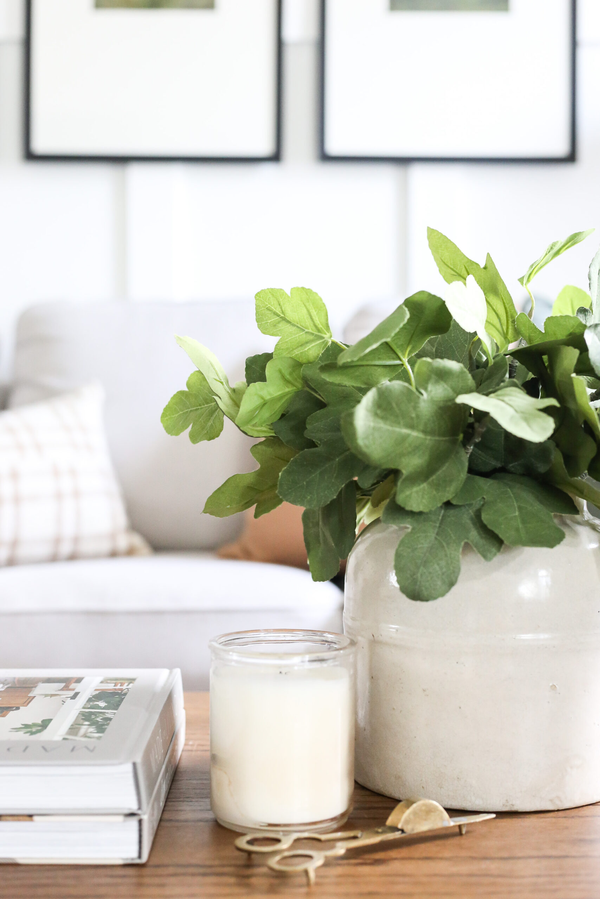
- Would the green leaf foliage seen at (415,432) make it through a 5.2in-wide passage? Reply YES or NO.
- YES
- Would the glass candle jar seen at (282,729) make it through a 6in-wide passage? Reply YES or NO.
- YES
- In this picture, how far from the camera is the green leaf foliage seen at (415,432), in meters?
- About 0.613m
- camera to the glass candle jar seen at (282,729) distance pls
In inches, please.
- About 25.2in
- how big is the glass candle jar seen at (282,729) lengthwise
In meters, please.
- About 0.109m
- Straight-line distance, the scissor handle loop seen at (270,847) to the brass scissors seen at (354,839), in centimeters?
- About 4.5cm
